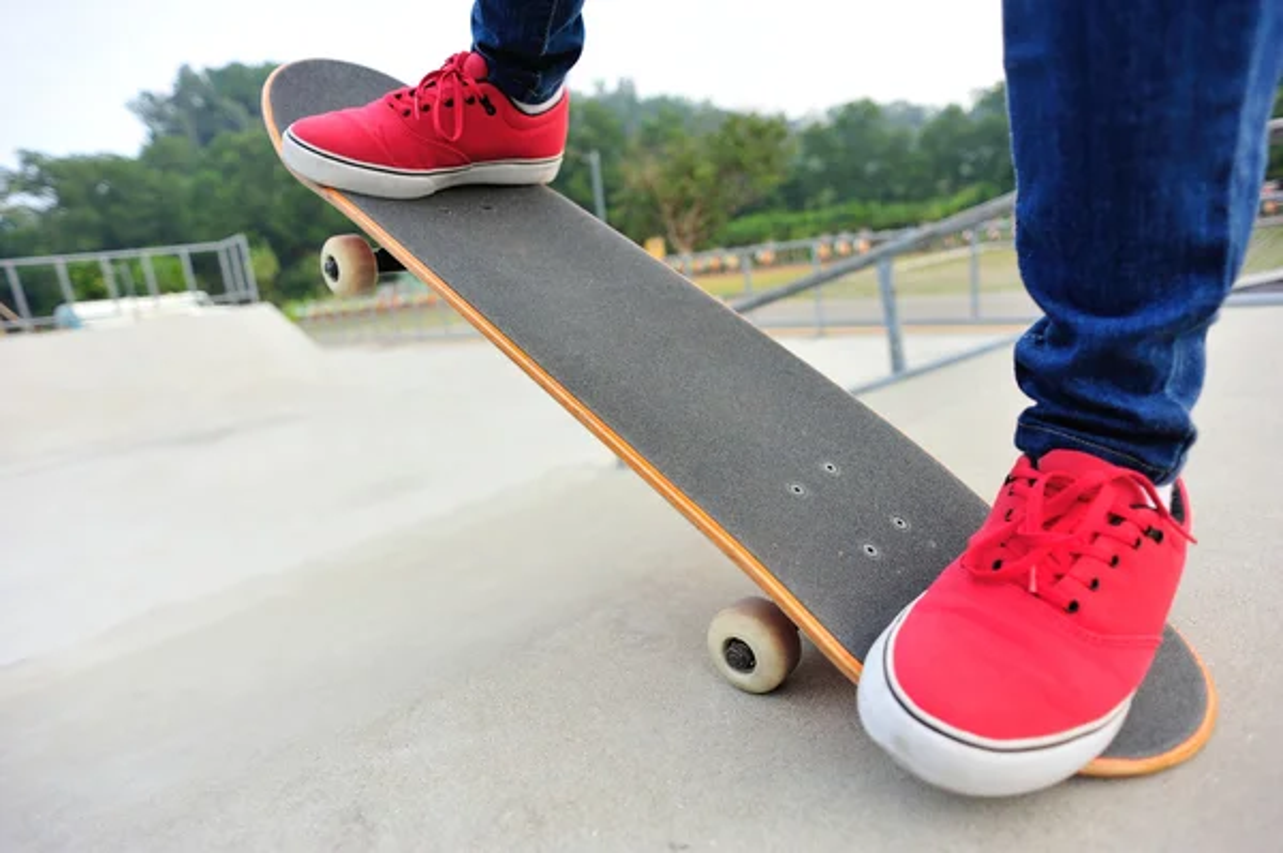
1. To pick up the red sneaker located at <1029, 631>, how wide is it across? Use cm.
11.3
2. Q: distance between the white rubber sole located at <407, 178> and the skateboard located at <706, 420>? Use cm.
36.2
3. Pick the larger object: the white rubber sole located at <407, 178> or the skateboard located at <706, 420>.
skateboard
